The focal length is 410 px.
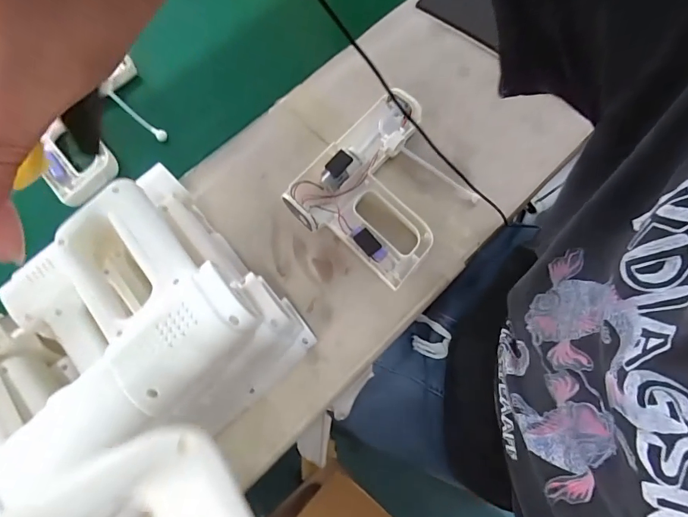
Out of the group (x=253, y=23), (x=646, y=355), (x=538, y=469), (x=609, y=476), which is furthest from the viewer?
(x=253, y=23)

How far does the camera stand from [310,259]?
0.507 meters

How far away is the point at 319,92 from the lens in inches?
23.50

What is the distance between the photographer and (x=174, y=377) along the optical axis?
11.94 inches

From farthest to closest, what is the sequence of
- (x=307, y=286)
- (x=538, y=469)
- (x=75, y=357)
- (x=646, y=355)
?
(x=307, y=286) → (x=75, y=357) → (x=538, y=469) → (x=646, y=355)

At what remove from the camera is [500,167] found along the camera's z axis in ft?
1.793

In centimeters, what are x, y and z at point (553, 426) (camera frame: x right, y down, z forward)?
(19.2, 15.3, 37.2)

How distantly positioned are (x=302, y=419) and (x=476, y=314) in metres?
0.303

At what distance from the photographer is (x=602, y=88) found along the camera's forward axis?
10.90 inches

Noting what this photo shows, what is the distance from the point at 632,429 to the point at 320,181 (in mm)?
390

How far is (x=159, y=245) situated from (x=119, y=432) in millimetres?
143

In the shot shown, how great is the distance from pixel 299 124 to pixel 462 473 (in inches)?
20.70

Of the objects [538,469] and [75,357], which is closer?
[538,469]

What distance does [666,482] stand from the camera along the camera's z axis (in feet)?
0.771

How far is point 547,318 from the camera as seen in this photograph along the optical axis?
39.8 centimetres

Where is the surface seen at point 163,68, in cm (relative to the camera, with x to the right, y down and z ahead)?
(-27.4, -28.8, 62.5)

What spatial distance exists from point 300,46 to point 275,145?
0.593ft

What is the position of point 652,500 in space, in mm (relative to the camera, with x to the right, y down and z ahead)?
(185, 145, 244)

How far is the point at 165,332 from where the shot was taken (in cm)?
30.5

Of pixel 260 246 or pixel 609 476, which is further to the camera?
pixel 260 246

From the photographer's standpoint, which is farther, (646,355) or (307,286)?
(307,286)

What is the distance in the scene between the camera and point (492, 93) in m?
0.564

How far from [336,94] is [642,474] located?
0.549 metres
